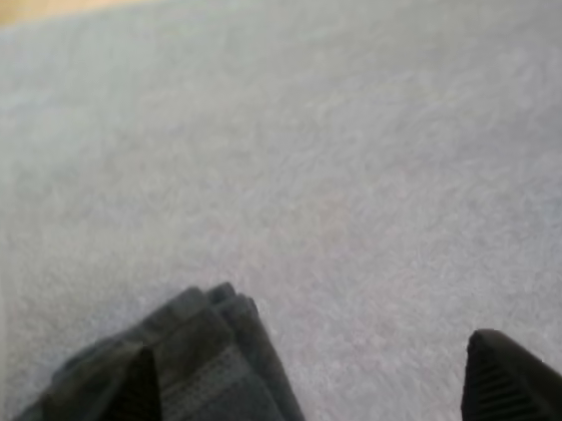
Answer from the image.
<question>I want to know how far the spot at [483, 166] is from the spot at [287, 400]. Report lengths in cm. Just the number.</question>
<answer>25.6</answer>
<question>I want to know how far the spot at [530, 86] is from the spot at [204, 395]. Report lengths in cm. Just the number.</question>
<answer>38.0</answer>
<question>I want to know how far the spot at [309, 136] is from the spot at [330, 89]. Report lengths in cm. Just the number.</question>
<answer>5.1</answer>
<question>For this image, determine the depth of the spot at [330, 89]. Report lengths in cm. Just the number.</question>
<answer>54.3</answer>
<question>Distance from camera to the spot at [530, 86]: does it exceed 23 cm? Yes or no?</question>
<answer>Yes</answer>
<question>What distance separates the spot at [483, 166] from the camera, in cm? Just the number.</question>
<answer>50.6</answer>
